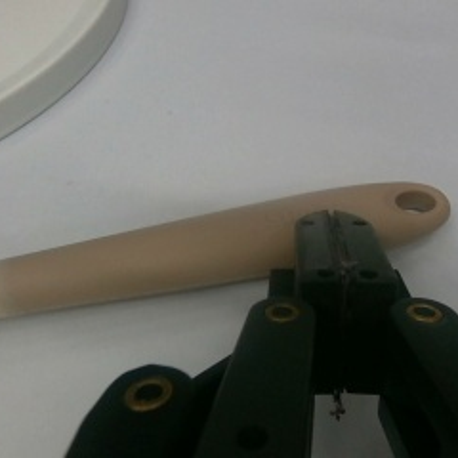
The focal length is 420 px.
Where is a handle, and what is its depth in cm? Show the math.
Pixel: (222, 247)
Edges: (157, 227), (170, 290)
Size in pixels = sqrt((170 - 157)^2 + (290 - 227)^2) = 64 px
Actual size: about 1.7 cm
Depth = focal length * actual size / size in pixels = 420 * 1.7 / 64 = 11.2 cm
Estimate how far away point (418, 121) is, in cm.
15.4
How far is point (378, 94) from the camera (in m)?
0.162
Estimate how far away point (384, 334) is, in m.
0.075
